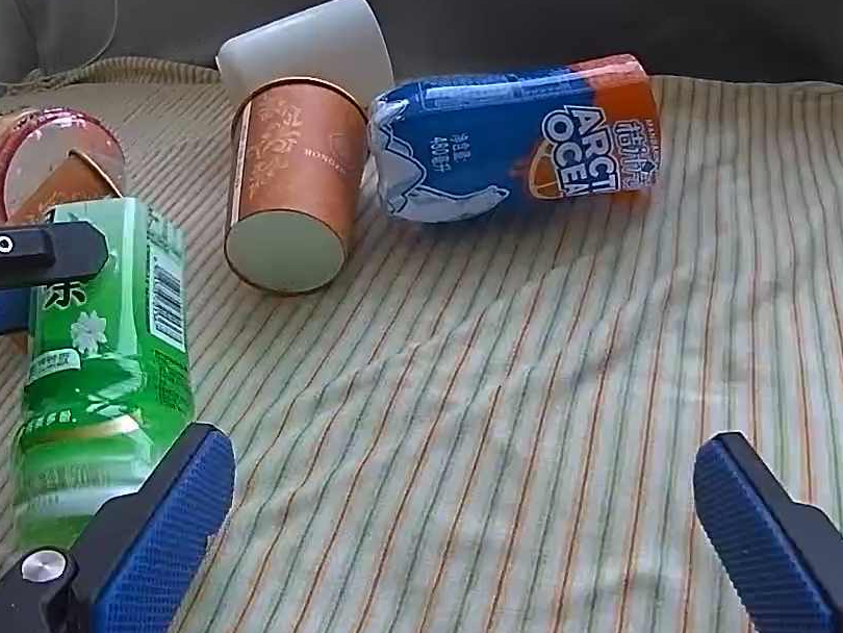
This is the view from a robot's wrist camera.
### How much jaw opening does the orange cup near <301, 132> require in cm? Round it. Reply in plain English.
Somewhere near 5 cm.

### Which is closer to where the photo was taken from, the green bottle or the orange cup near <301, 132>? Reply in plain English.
The green bottle is closest.

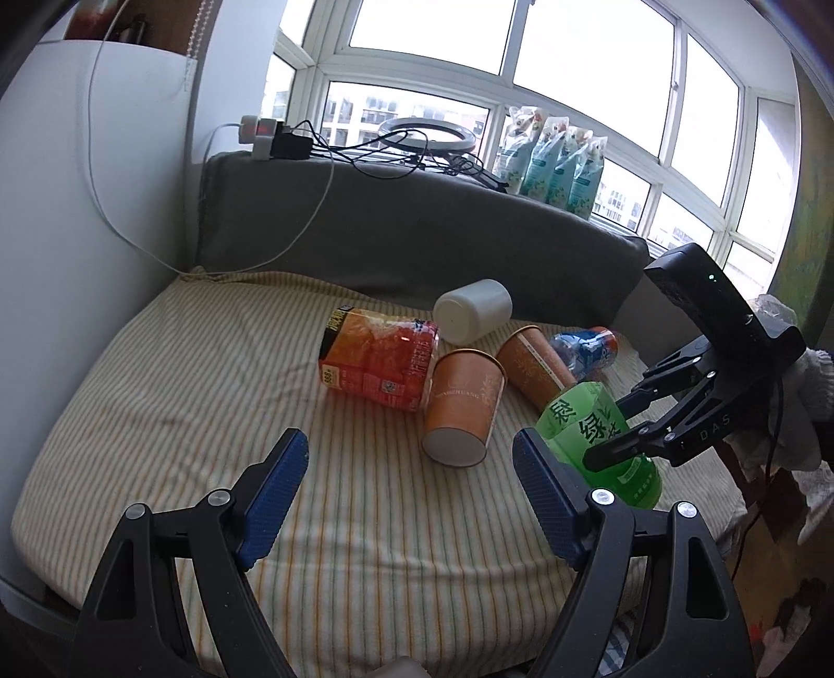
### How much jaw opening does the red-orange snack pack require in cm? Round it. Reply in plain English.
Somewhere near 9 cm.

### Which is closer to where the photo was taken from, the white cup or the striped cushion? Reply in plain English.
The striped cushion is closest.

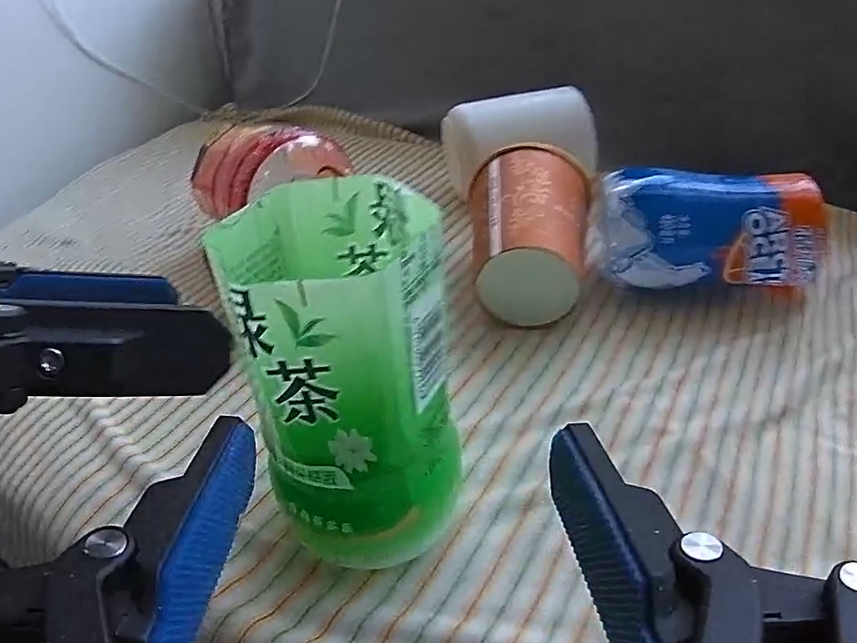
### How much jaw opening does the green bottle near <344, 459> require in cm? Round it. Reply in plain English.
Somewhere near 5 cm.

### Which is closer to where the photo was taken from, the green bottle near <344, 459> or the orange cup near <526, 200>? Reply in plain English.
The green bottle is closest.

